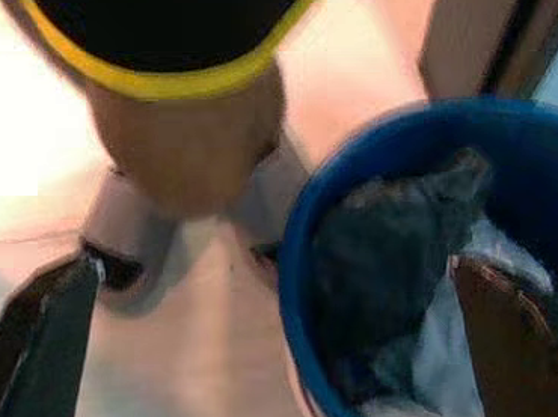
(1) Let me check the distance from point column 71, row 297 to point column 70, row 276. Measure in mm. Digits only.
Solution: 4
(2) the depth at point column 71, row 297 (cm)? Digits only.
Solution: 9.4
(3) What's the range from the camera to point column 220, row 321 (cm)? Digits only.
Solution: 69.2
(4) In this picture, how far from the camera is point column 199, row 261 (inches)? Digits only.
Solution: 28.5
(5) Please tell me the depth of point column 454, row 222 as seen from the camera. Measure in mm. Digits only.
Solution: 495
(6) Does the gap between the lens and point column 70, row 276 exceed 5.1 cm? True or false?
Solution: true
